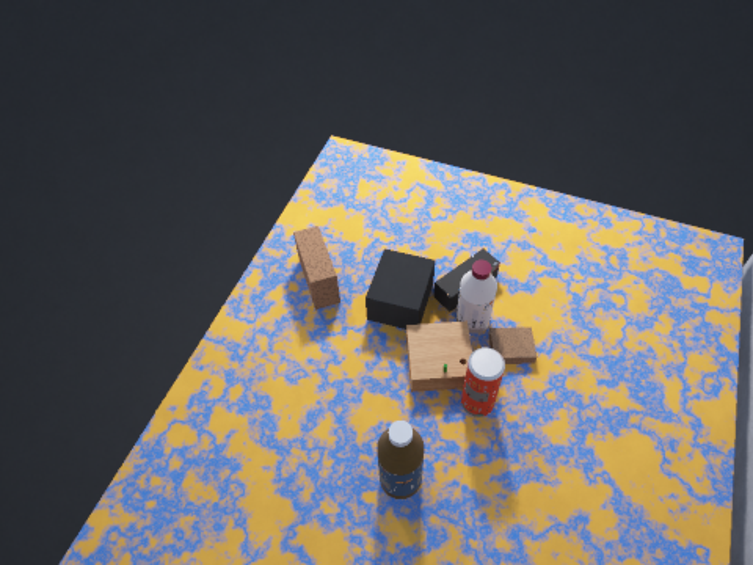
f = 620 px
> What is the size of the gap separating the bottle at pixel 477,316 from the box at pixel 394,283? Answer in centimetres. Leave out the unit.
5.6
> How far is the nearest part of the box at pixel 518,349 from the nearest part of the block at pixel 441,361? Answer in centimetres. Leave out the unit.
3.7
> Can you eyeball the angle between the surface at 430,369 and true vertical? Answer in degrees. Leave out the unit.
89
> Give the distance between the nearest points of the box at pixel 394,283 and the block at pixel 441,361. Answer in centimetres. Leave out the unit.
0.9
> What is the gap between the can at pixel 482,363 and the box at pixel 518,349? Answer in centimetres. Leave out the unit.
4.7
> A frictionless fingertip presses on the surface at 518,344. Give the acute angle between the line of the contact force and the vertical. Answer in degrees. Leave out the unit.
0
